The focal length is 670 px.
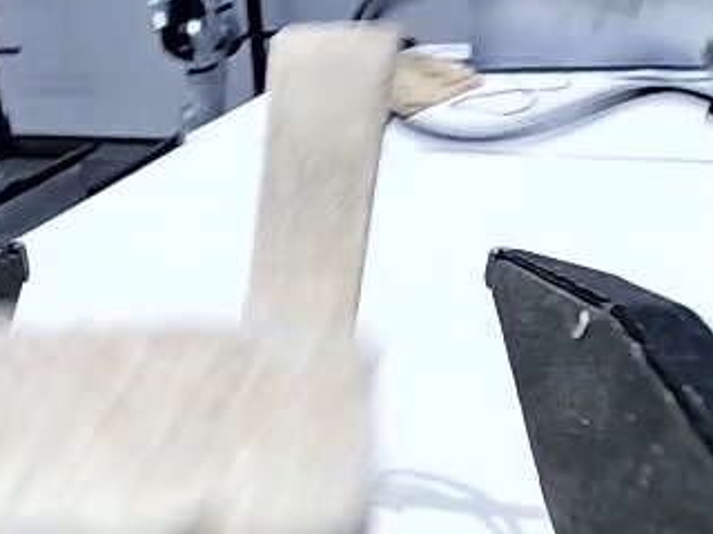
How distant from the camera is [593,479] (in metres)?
0.07

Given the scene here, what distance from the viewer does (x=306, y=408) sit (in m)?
0.06

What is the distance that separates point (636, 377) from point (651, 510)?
0.01m

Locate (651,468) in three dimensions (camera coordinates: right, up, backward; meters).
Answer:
(0.026, -0.018, -0.066)

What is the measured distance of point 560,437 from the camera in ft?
0.27

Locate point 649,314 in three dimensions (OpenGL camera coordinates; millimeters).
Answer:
(29, -5, -73)

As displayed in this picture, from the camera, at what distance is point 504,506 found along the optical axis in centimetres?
34.1

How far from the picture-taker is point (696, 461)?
0.06m

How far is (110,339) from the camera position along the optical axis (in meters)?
0.07

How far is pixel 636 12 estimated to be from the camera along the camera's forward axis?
0.25 m

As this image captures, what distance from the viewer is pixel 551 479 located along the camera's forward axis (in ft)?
0.28

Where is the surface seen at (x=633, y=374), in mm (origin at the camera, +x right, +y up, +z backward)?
(26, -10, -69)

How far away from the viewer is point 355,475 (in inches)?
2.42
